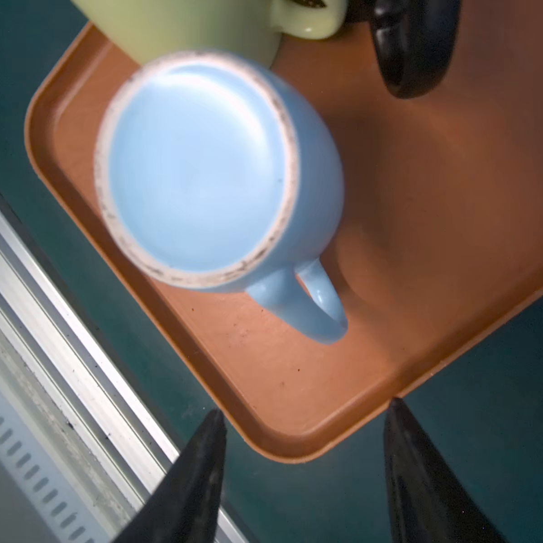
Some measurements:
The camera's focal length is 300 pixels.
With the gripper as reference, the metal rail at (7, 300) sits to the left.
In the pointing direction, the distance still to close between the jaws and the metal rail at (7, 300) is 12cm.
